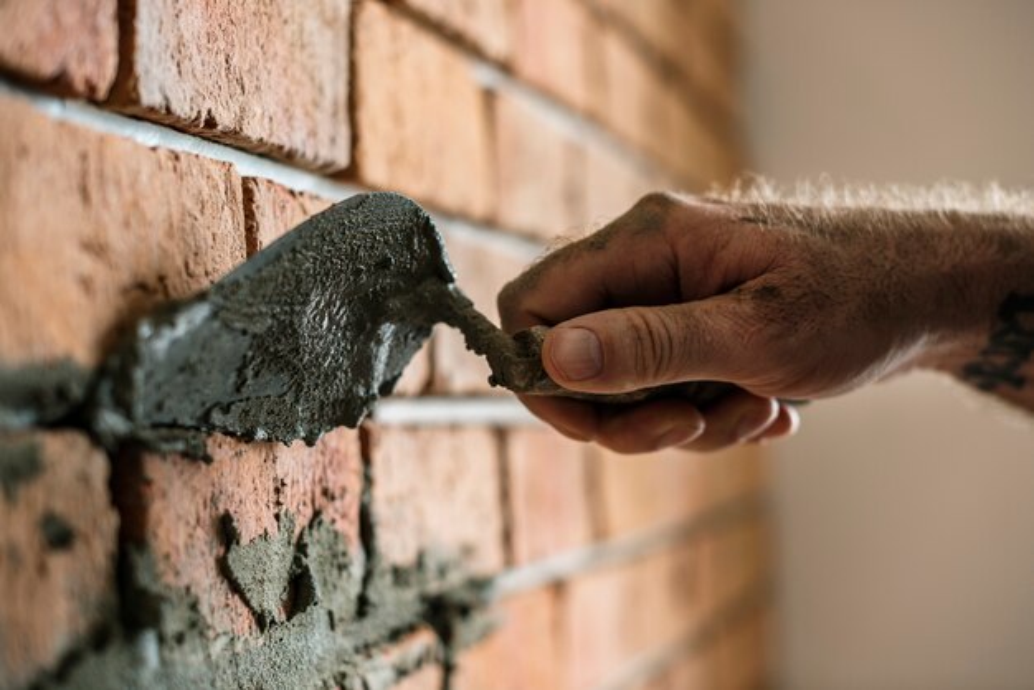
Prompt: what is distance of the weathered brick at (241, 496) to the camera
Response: Close to 26.9 inches.

